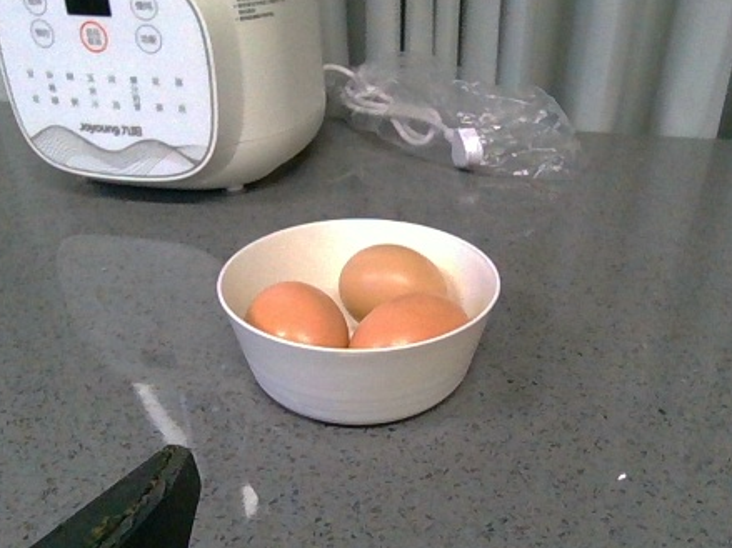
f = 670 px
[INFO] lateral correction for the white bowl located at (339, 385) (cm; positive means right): -3.2
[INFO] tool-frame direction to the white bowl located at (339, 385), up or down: down
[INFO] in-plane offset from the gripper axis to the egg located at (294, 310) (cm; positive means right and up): -5.2, -6.3
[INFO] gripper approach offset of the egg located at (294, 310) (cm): 16.0
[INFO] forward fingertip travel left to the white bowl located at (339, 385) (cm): 12.8
